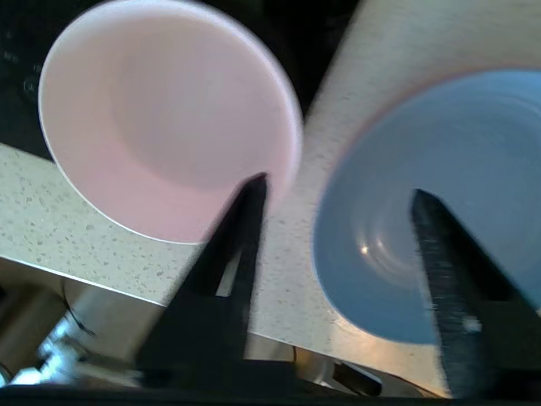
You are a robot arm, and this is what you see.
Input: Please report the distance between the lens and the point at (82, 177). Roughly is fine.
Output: Around 8 inches
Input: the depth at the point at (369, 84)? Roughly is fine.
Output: Around 8 inches
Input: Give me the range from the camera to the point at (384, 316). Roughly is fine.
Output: Around 10 inches
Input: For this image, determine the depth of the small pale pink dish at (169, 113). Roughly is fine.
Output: Around 9 inches
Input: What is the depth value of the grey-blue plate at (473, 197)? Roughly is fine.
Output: Around 10 inches
